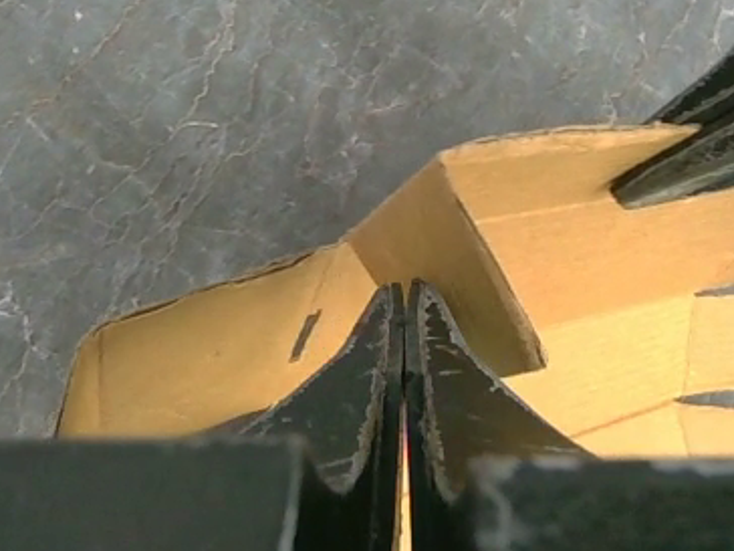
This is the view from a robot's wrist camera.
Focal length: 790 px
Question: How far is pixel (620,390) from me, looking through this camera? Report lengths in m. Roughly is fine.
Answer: roughly 0.30 meters

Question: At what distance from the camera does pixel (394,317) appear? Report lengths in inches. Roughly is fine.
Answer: roughly 5 inches

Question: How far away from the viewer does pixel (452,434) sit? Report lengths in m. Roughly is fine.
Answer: roughly 0.08 meters

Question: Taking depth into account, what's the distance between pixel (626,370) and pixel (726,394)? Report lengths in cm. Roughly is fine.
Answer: roughly 9 centimeters

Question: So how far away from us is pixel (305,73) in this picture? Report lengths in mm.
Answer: roughly 296 millimeters

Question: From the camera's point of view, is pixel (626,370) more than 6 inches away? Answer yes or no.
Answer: yes

